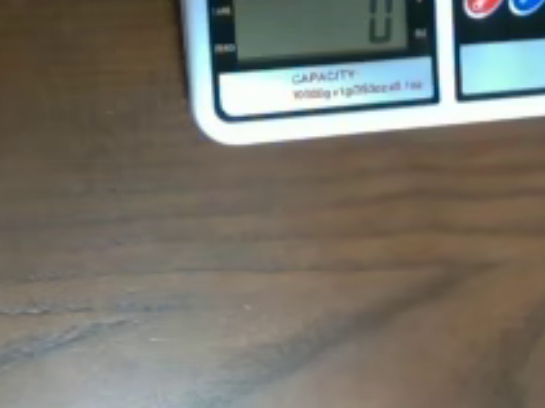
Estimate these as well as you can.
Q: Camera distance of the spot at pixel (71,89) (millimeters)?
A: 242
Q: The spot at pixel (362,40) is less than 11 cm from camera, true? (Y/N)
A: N
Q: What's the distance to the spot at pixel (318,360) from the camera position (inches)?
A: 11
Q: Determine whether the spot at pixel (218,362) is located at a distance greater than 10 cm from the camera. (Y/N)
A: Y
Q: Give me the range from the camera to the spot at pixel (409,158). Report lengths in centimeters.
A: 27
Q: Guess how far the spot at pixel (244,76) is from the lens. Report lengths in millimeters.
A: 237
